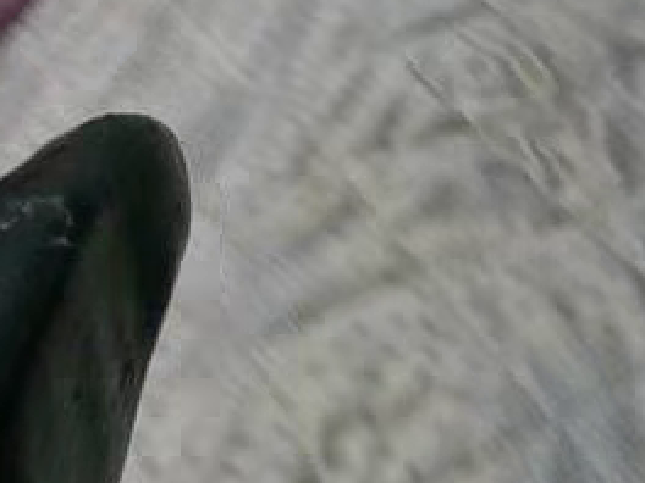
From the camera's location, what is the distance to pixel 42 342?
67 mm

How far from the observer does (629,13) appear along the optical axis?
2.155 feet

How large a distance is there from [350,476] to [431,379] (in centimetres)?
5.9

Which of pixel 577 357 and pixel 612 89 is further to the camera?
pixel 612 89

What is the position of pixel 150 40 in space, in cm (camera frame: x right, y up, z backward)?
(-11.0, 12.8, -63.2)

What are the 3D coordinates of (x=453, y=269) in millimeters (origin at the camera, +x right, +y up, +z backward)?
(64, -14, -493)

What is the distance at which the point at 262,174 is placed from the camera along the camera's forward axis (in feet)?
1.781

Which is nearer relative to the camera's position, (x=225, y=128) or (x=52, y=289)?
(x=52, y=289)

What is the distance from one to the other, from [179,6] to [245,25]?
51 mm

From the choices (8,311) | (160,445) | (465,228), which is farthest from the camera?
(465,228)

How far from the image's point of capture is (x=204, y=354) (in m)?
0.459

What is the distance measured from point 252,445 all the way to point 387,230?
13.8cm

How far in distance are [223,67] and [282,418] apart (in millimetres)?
256

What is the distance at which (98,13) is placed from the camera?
2.148 feet

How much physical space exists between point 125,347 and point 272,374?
0.367 meters

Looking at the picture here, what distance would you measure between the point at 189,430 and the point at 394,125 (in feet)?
0.730

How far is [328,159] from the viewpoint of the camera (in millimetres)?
551

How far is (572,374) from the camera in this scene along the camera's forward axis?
44.9 cm

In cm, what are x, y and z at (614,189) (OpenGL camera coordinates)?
(15.8, 2.8, -53.3)

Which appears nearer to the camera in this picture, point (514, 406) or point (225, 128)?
point (514, 406)

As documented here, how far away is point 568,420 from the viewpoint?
0.432 meters

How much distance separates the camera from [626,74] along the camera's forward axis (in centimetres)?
60.7

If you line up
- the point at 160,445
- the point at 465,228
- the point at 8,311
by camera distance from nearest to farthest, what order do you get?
the point at 8,311
the point at 160,445
the point at 465,228
